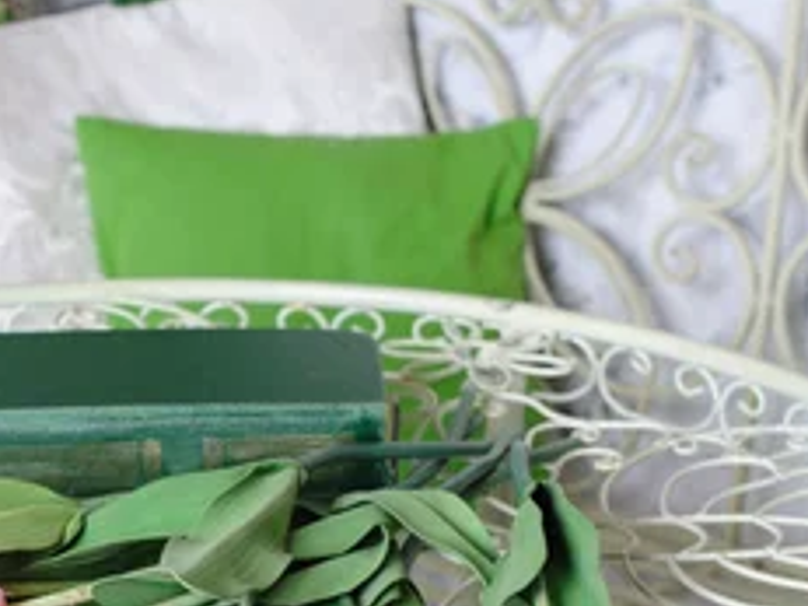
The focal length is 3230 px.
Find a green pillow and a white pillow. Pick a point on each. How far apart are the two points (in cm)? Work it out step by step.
Green pillow: pixel (313, 204), depth ≈ 216.5 cm
White pillow: pixel (141, 75), depth ≈ 227.3 cm
Difference in the image plane ≈ 15.5 cm
Depth difference = 227.3 - 216.5 = 10.8 cm
Total distance = √(difference in the image plane² + depth difference²) = √(15.5² + 10.8²) = 18.9 cm
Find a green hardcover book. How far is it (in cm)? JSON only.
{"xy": [155, 404], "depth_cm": 154.0}
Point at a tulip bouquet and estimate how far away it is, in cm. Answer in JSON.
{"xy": [162, 600], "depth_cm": 145.3}
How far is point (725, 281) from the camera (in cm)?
228.5
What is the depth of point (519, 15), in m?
2.349
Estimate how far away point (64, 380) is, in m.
1.569
